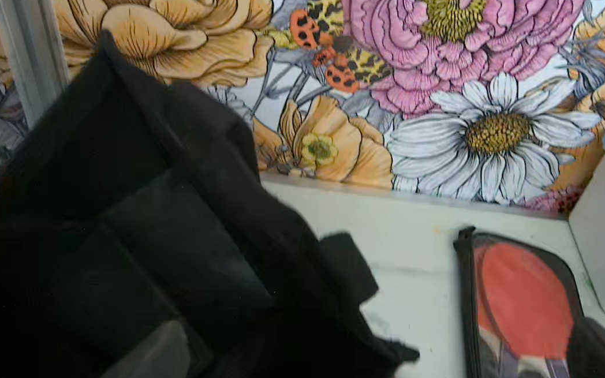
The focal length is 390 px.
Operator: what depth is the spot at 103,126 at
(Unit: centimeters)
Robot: I'd estimate 26.2 centimeters.
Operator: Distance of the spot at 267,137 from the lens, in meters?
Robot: Looks like 0.623 meters.
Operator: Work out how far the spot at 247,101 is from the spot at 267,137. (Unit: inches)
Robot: 2.6 inches or so.
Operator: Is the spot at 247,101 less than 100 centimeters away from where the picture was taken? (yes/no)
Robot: Yes.
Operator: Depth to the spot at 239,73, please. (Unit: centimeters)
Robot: 55.0 centimeters or so.
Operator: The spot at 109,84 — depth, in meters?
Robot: Roughly 0.244 meters.
